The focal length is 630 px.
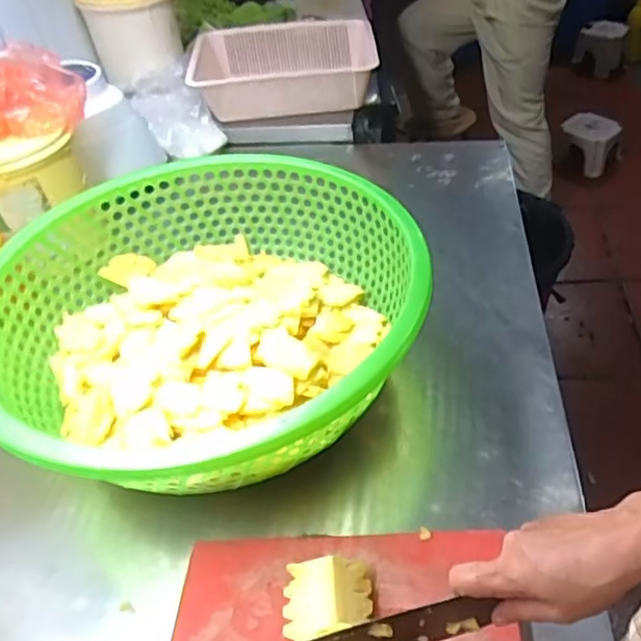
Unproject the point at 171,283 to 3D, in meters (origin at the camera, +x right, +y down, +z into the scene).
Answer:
(-0.179, -0.047, 0.826)

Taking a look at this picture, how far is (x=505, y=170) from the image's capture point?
3.283 feet

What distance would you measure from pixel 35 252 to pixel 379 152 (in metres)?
0.60

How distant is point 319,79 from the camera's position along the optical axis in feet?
3.62

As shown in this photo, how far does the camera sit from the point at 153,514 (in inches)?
28.90

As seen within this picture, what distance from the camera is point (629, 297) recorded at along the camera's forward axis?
5.941 ft

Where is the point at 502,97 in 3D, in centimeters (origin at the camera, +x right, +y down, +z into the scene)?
(53.5, -65.0, 175.2)

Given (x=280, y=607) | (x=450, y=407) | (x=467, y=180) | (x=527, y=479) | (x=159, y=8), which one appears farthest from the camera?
(x=159, y=8)

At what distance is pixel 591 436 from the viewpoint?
5.157 ft

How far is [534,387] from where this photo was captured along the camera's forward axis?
71.5cm

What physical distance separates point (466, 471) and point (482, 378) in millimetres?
131

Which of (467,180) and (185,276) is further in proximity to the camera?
(467,180)

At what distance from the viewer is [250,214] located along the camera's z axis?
86.6 centimetres

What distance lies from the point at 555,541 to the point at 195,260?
58.2cm

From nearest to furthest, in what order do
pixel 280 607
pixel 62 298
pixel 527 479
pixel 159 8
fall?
pixel 280 607 → pixel 527 479 → pixel 62 298 → pixel 159 8

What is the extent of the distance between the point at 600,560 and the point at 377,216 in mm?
478

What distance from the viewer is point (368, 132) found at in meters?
2.13

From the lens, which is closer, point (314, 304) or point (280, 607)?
point (280, 607)

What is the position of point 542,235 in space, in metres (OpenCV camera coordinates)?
(0.538, -0.205, 1.434)

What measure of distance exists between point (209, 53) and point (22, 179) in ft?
1.91

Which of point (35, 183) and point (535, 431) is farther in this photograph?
point (35, 183)

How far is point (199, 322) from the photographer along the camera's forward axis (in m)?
0.73

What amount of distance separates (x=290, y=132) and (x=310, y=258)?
39.5cm
